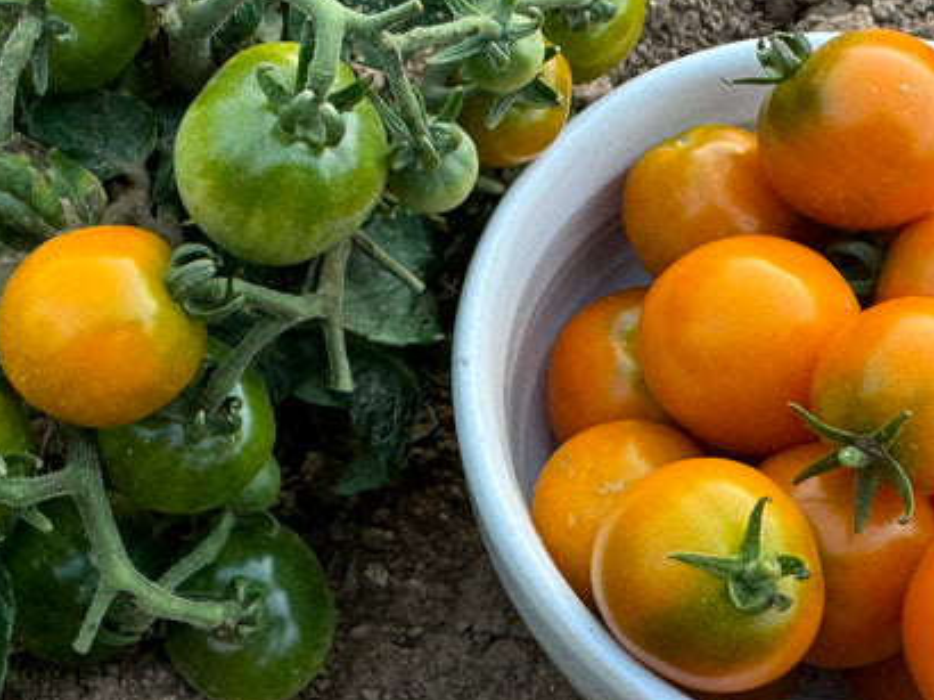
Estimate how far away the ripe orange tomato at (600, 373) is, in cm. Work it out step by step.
Endpoints: (635, 287), (658, 422)
Real size: about 2.3 cm
Apparent size = sqrt((658 - 635)^2 + (422 - 287)^2) = 137 px
Focal length: about 1610 px
Distance = focal length * real size / apparent size = 1610 * 2.3 / 137 = 27.0 cm
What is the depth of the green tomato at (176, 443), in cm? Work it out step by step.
Endpoints: (111, 486), (275, 419)
Real size: about 2.6 cm
Apparent size = sqrt((275 - 111)^2 + (486 - 419)^2) = 177 px
Distance = focal length * real size / apparent size = 1610 * 2.6 / 177 = 23.6 cm
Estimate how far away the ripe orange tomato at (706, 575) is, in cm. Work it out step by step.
Endpoints: (706, 457), (706, 692)
Real size: about 3.3 cm
Apparent size = 692 - 457 = 235 px
Distance = focal length * real size / apparent size = 1610 * 3.3 / 235 = 22.6 cm
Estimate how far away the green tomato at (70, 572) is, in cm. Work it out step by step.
Endpoints: (2, 554), (168, 554)
Real size: about 2.6 cm
Apparent size = 168 - 2 = 166 px
Distance = focal length * real size / apparent size = 1610 * 2.6 / 166 = 25.2 cm
